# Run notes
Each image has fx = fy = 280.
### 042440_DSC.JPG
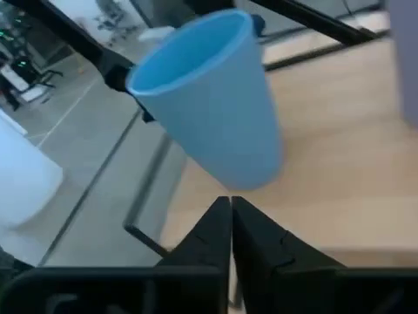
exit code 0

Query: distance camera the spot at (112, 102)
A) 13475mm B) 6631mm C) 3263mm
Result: C
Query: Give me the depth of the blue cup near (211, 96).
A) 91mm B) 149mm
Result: B
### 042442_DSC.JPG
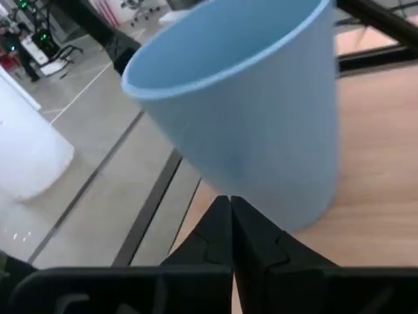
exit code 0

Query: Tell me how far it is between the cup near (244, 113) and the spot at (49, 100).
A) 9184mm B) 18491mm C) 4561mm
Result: C
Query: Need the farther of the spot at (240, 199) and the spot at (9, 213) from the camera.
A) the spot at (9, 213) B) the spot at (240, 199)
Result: A
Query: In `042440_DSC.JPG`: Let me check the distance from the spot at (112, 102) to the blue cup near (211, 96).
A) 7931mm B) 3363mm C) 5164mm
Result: B
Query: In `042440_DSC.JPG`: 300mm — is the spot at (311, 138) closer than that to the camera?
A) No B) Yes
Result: B
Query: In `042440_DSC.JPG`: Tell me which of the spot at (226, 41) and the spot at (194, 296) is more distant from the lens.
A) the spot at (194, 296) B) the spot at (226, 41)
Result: B
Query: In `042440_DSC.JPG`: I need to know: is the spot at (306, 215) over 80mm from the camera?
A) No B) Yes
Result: B
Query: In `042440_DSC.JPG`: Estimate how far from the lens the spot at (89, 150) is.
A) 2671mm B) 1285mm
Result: A
